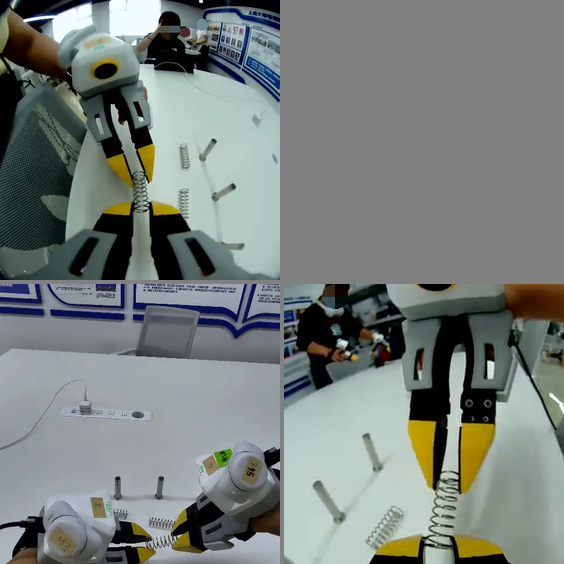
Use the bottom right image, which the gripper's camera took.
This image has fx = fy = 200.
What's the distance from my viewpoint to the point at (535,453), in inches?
~10.0 inches
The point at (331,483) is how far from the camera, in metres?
~0.268 metres
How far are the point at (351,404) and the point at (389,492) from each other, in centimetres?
~47.7 centimetres
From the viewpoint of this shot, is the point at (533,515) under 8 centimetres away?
no
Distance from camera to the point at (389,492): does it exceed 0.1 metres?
yes
